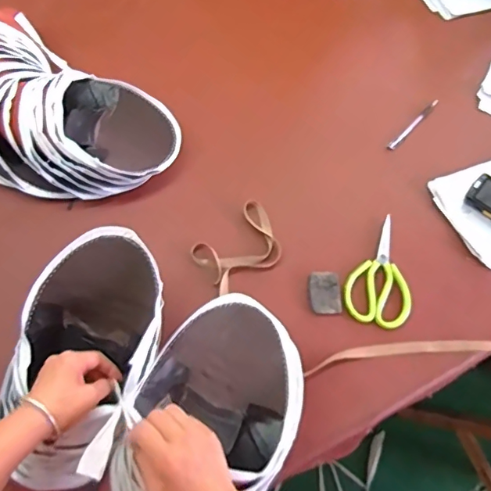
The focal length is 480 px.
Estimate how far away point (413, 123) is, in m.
0.925
